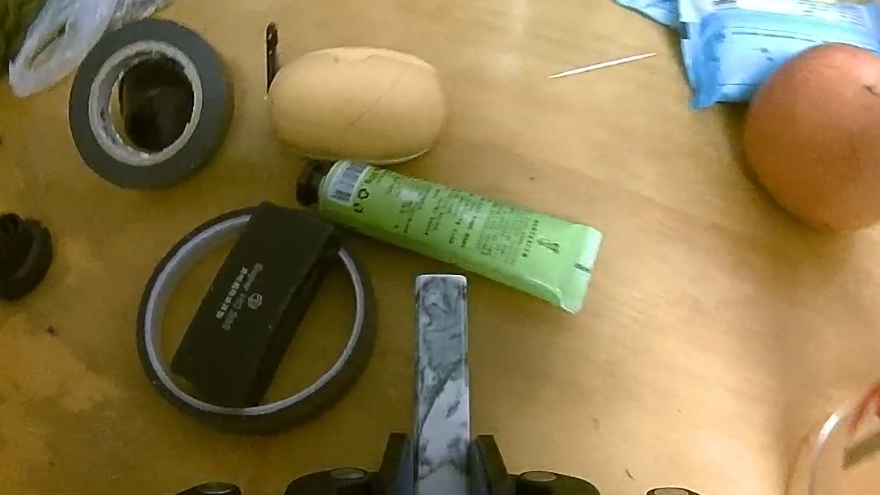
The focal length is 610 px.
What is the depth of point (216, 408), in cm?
18.8
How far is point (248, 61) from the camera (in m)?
0.285
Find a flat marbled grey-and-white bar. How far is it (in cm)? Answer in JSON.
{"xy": [442, 357], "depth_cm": 14.5}
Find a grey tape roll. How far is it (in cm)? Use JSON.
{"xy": [151, 103], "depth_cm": 23.2}
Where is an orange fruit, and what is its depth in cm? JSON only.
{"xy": [832, 136], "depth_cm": 18.6}
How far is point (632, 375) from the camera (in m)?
0.200
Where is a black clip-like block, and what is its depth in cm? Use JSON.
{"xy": [250, 300], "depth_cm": 19.4}
